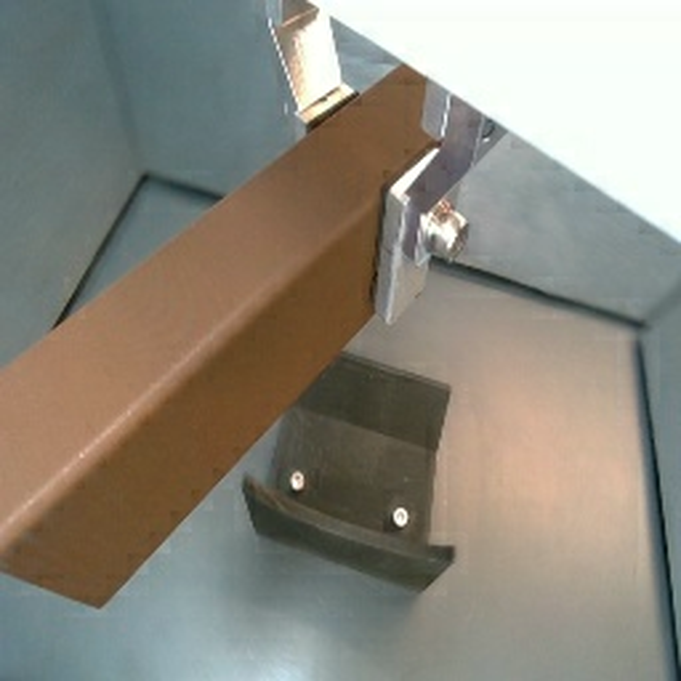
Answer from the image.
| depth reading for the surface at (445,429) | 334 millimeters |
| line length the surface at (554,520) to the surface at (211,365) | 298 millimeters |
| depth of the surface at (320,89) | 136 millimeters |
